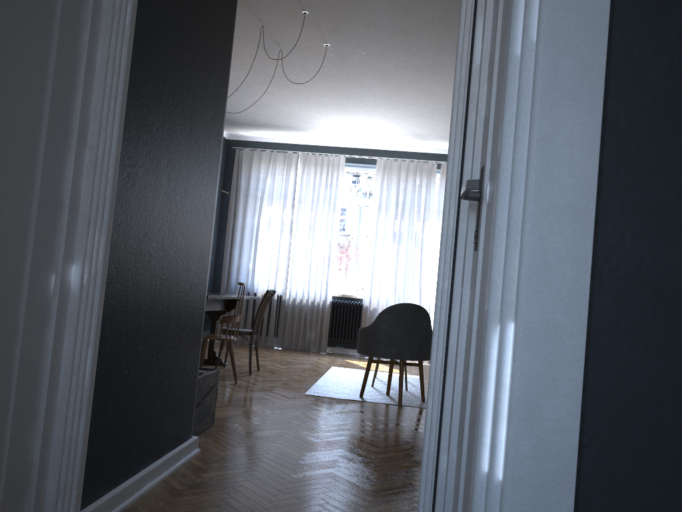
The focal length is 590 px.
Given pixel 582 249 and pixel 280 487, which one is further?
pixel 280 487

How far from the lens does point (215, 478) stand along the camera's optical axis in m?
2.51

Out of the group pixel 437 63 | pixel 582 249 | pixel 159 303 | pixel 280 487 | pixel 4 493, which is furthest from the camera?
pixel 437 63

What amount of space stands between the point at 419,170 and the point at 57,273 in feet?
22.8

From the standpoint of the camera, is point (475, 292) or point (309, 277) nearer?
point (475, 292)

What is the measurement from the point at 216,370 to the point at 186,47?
1.81m

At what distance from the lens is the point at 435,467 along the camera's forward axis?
1571 mm

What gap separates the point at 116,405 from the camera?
2.03 metres

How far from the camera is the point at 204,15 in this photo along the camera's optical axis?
8.27 ft

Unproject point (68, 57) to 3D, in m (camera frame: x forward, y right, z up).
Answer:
(1.61, -0.74, 0.57)

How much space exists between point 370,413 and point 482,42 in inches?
123

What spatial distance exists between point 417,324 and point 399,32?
2.38 meters

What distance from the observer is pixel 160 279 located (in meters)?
2.30

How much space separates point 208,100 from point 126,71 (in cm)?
92

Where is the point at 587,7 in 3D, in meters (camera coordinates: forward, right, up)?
(0.66, 0.28, 0.29)

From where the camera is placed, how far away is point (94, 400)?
1879 millimetres

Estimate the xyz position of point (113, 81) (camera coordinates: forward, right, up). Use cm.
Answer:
(174, -67, 54)

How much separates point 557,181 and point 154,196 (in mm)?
1802

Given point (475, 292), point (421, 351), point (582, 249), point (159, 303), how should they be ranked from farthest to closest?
point (421, 351)
point (159, 303)
point (475, 292)
point (582, 249)

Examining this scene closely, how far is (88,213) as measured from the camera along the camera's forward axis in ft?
5.58

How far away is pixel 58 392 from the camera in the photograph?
1.68 meters

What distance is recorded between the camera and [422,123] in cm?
720

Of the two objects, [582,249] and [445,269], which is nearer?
[582,249]
